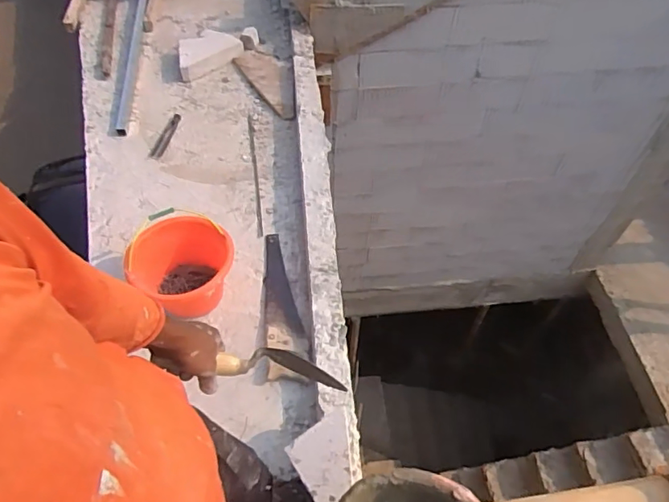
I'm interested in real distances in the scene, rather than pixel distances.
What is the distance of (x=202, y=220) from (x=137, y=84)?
3.121 feet

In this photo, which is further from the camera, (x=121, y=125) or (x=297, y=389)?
(x=121, y=125)

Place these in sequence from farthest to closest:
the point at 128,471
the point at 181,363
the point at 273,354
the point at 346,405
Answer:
1. the point at 346,405
2. the point at 273,354
3. the point at 181,363
4. the point at 128,471

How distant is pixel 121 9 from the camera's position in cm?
238.0

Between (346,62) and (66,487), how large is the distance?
2.362 metres

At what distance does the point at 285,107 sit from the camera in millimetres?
2012

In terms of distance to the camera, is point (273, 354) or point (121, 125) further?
point (121, 125)

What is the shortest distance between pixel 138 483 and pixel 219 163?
166.0 centimetres

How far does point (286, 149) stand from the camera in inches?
73.99

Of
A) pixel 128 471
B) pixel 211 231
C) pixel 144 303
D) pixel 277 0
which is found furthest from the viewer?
pixel 277 0

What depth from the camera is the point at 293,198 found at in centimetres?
177.7

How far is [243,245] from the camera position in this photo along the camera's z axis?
1664mm

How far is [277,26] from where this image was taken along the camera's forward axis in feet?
7.454

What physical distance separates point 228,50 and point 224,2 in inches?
17.29

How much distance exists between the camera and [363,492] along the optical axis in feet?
2.840

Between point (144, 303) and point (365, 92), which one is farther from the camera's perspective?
point (365, 92)

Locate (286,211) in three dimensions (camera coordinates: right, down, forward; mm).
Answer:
(-162, -131, 1745)

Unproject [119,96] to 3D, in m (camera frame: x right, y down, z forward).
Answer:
(-0.855, -0.612, 2.051)

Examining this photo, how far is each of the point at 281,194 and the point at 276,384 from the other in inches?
26.95

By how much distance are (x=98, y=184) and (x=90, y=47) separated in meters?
0.811

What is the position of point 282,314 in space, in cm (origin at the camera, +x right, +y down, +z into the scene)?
(-15.3, 18.9, 152.3)

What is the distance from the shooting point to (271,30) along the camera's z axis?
88.70 inches

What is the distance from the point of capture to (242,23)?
2320 mm
